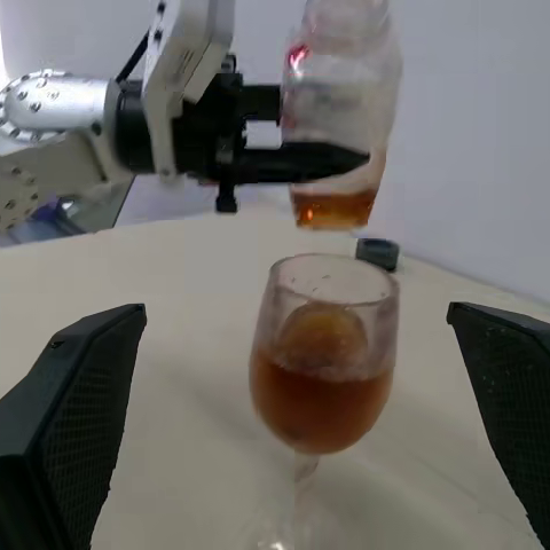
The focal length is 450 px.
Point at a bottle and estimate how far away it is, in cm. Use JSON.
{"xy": [343, 71], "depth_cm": 22.0}
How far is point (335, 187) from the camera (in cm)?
25.6
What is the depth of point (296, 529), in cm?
27.1
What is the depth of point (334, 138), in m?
0.239
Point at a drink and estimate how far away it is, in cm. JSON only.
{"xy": [320, 395], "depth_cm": 19.6}
